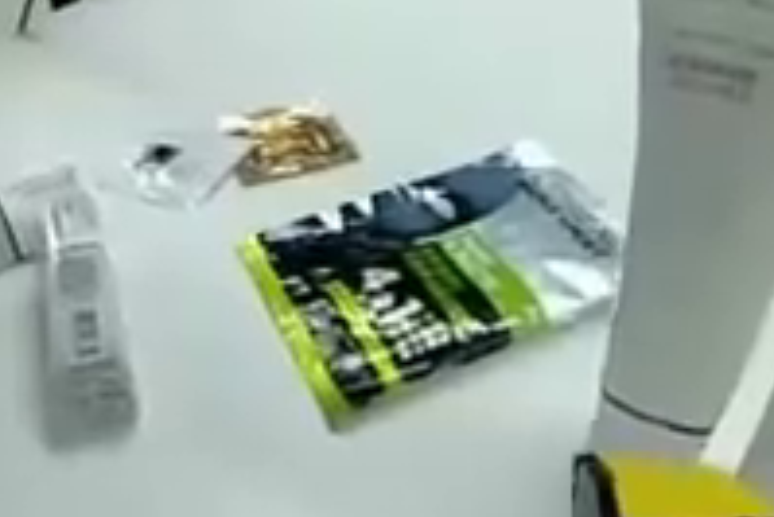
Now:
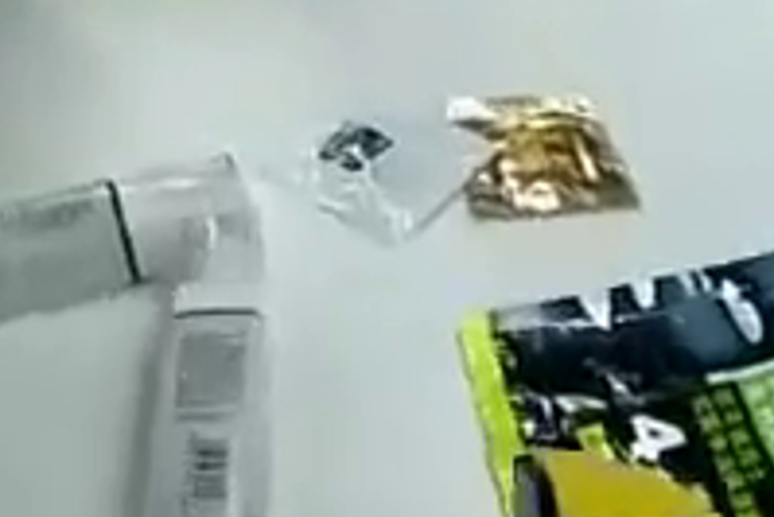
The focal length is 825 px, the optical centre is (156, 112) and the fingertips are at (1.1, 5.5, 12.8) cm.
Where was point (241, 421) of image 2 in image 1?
[99, 295]
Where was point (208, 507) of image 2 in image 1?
[89, 341]
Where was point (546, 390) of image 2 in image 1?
[300, 269]
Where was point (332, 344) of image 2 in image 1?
[155, 269]
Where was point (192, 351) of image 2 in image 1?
[65, 269]
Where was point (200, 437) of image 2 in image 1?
[78, 310]
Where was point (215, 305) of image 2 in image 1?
[75, 243]
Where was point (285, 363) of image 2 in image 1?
[125, 280]
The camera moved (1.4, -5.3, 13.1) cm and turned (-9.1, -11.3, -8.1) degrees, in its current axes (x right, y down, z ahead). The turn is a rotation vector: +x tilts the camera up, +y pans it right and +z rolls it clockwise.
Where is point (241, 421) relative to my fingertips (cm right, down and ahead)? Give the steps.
Match in image 1: (99, 295)
Lens distortion: significant, but it mostly cancels in the depth
Without the rotation = (99, 295) rotated by (9.1, 11.3, 8.1) degrees = (246, 163)
Parallax in y = 163 − 421 = -258 px
Pixels from centre = 163 − 112 = 51 px
Depth = (focal length × move down − pixels from centre × move ahead) ÷ parallax = (825 × (-5.3) − 51 × 13.1) ÷ (-258) = (-4372.5 − 668.1) ÷ (-258) = -5040.6 ÷ (-258) = 19.5 cm
Right of the camera ≈ 2.1 cm
Down from the camera ≈ 7.7 cm
From the fingertips = (right, down, depth) − fingertips = (2.1, 7.7, 19.5) − (1.1, 5.5, 12.8) = (1.0, 2.2, 6.7) cm
Would the fingertips close on that exact spot? no
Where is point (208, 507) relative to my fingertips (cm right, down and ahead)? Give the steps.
Match in image 1: (89, 341)
Lens distortion: too large to triangulate
Depth ≈ 16.8 cm
Right of the camera ≈ 1.2 cm
Down from the camera ≈ 8.8 cm
From the fingertips = (right, down, depth) − fingertips = (1.2, 8.8, 16.8) − (1.1, 5.5, 12.8) = (0.1, 3.3, 4.0) cm
Would the fingertips close on that exact spot? no
